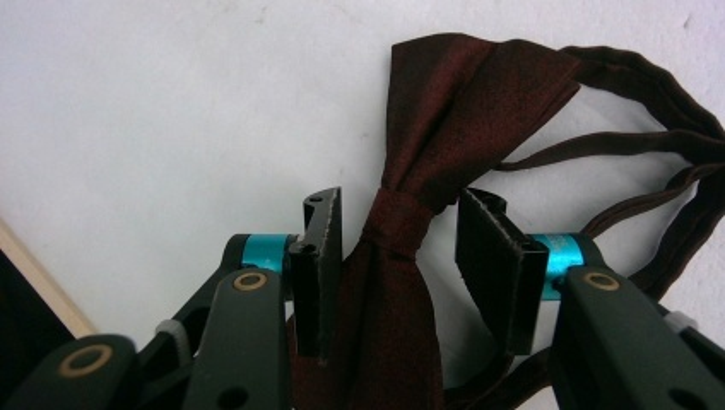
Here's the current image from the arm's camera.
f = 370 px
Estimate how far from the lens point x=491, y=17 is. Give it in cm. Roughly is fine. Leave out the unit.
13
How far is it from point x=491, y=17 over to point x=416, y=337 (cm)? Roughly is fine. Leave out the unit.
11
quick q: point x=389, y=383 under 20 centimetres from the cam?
Yes.
